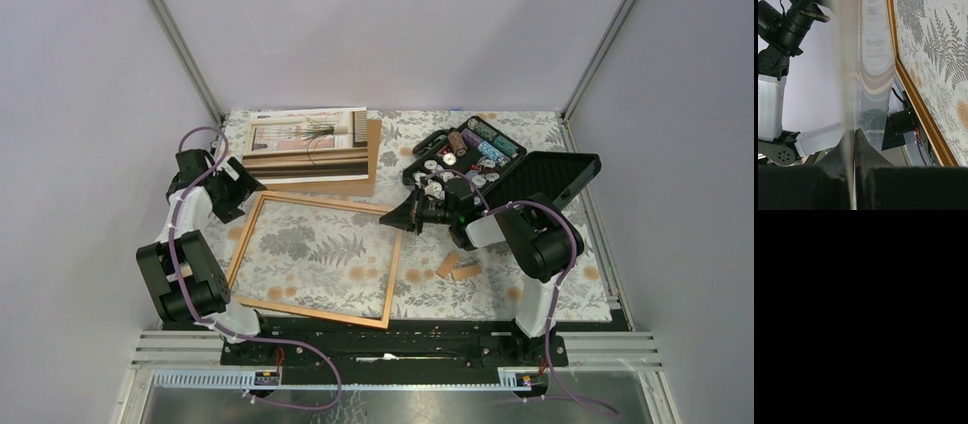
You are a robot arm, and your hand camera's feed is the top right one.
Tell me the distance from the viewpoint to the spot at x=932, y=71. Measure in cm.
Approximately 31.3 centimetres.

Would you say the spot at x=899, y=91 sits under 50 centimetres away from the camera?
Nope.

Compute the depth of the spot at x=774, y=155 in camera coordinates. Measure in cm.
Somewhere near 50.4 centimetres.

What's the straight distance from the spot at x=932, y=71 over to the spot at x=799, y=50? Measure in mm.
Estimated: 331 millimetres.

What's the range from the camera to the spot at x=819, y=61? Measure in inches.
28.3 inches, roughly.

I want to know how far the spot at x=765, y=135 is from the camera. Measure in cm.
49.6 centimetres or so.

